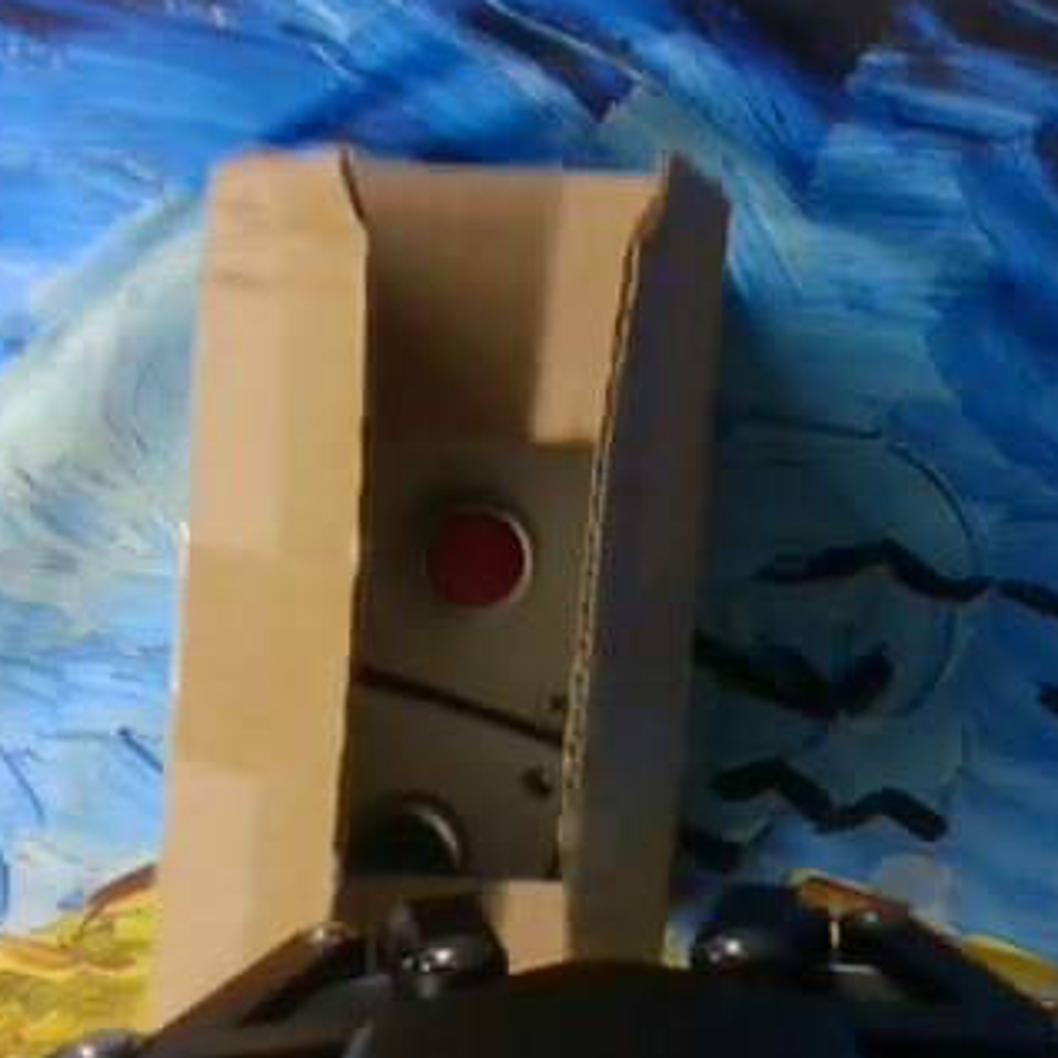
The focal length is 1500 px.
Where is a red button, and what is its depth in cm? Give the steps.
Position in the image: (477, 543)
Opposite edges: (427, 558), (527, 558)
Size in pixels = 527 - 427 = 100 px
True size ≈ 2.4 cm
Distance = focal length · true size / size in pixels = 1500 · 2.4 / 100 = 36.0 cm
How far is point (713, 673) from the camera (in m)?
0.45
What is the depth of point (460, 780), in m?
0.38
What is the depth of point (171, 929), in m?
0.32
